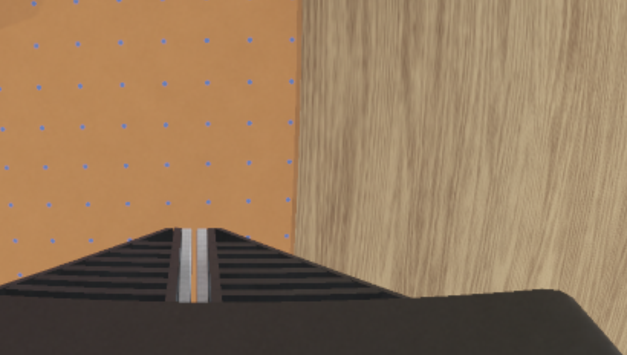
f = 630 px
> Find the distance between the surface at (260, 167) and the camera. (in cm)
Roughly 21.0 cm from the viewpoint.
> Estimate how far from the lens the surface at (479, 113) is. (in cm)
Roughly 99.1 cm from the viewpoint.
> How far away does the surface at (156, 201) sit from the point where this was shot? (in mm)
Maybe 206 mm.
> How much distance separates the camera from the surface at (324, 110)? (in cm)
93.4 cm or so.
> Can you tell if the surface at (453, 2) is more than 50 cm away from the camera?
Yes.
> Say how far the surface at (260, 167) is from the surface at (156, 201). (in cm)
Just about 3.7 cm.
